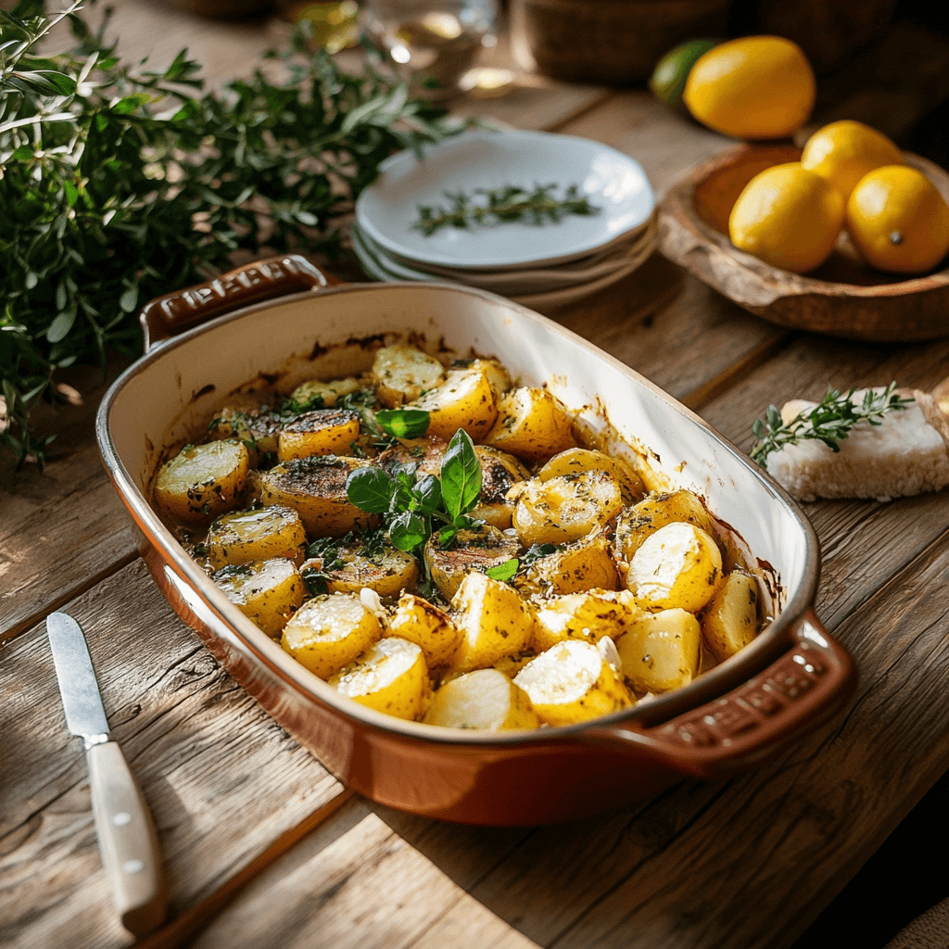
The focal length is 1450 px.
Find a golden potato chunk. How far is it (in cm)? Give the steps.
Position in the image: (481, 703)
Endpoints: (432, 702), (532, 709)
Size in pixels = sqrt((532 - 432)^2 + (709 - 702)^2) = 100 px
True size ≈ 4.3 cm
Distance from the camera = focal length * true size / size in pixels = 1450 * 4.3 / 100 = 62.4 cm
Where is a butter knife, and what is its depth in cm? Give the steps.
Position in the image: (109, 787)
Endpoints: (57, 613), (152, 930)
Size in pixels = sqrt((152 - 57)^2 + (930 - 613)^2) = 331 px
True size ≈ 13.9 cm
Distance from the camera = focal length * true size / size in pixels = 1450 * 13.9 / 331 = 60.9 cm
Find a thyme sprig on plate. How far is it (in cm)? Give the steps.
Position in the image: (504, 207)
Endpoints: (419, 214), (597, 207)
Size in pixels = sqrt((597 - 419)^2 + (214 - 207)^2) = 178 px
True size ≈ 12.0 cm
Distance from the camera = focal length * true size / size in pixels = 1450 * 12.0 / 178 = 97.8 cm
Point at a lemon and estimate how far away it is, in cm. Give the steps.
Position in the image: (752, 87)
Endpoints: (682, 93), (816, 84)
Size in pixels = sqrt((816 - 682)^2 + (93 - 84)^2) = 134 px
True size ≈ 9.2 cm
Distance from the camera = focal length * true size / size in pixels = 1450 * 9.2 / 134 = 99.6 cm
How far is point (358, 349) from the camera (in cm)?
82.2
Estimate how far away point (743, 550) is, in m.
0.694
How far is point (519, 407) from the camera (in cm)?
76.9
